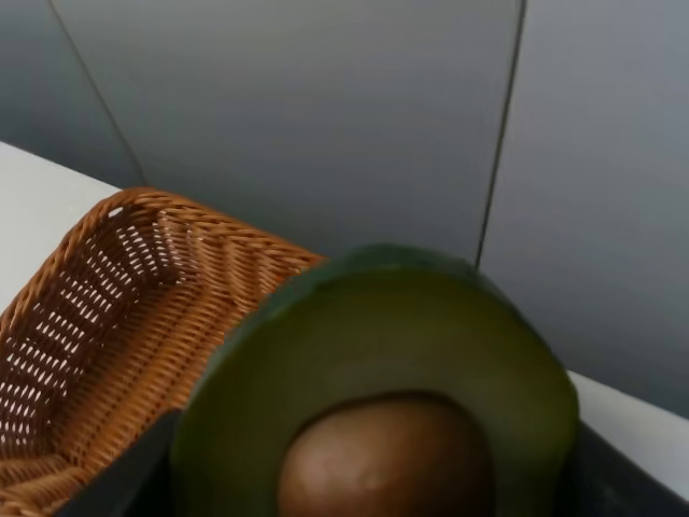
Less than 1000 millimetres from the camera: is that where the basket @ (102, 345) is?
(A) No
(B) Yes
(B)
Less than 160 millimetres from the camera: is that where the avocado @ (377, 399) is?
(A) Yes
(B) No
(A)
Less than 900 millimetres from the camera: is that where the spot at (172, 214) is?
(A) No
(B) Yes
(B)
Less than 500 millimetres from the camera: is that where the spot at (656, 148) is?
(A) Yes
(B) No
(A)
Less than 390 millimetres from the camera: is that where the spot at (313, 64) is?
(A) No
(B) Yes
(A)
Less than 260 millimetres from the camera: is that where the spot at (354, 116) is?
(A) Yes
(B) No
(B)
